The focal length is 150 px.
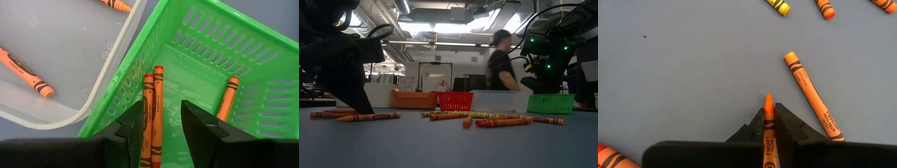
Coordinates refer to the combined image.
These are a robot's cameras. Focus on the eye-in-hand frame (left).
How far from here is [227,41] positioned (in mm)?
122

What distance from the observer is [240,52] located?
0.125 m

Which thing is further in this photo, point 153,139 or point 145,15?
point 145,15

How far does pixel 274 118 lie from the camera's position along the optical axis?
0.106 m

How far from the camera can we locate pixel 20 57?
5.04 inches

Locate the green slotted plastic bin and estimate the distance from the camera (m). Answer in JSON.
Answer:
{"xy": [224, 70], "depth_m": 0.148}

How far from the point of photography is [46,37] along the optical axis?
13.5cm

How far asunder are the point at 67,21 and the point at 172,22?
0.322 ft

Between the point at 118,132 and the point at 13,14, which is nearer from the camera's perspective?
the point at 118,132

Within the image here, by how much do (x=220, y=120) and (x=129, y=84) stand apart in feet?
0.193

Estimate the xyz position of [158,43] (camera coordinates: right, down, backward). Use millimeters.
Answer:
(7, -36, -132)

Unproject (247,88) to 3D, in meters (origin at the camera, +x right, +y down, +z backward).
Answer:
(0.092, 0.004, -0.142)

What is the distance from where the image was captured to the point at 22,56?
0.129m

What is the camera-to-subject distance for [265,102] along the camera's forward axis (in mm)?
117

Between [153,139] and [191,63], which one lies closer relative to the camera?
[153,139]

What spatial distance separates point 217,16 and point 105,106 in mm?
99

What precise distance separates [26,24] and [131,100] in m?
0.117

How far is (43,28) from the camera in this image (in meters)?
0.137
